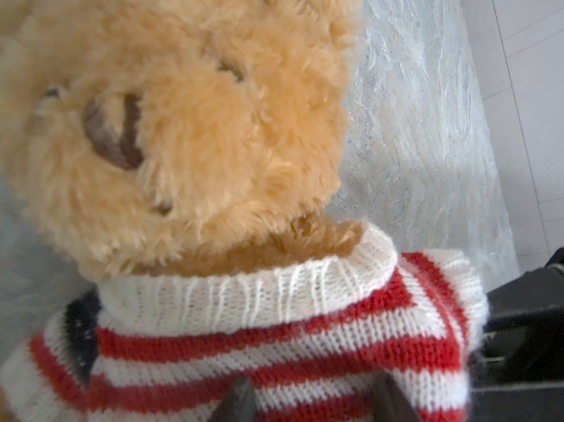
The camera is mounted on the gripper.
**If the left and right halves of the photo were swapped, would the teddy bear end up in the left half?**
no

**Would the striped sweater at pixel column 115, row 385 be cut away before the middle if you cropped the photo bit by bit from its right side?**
no

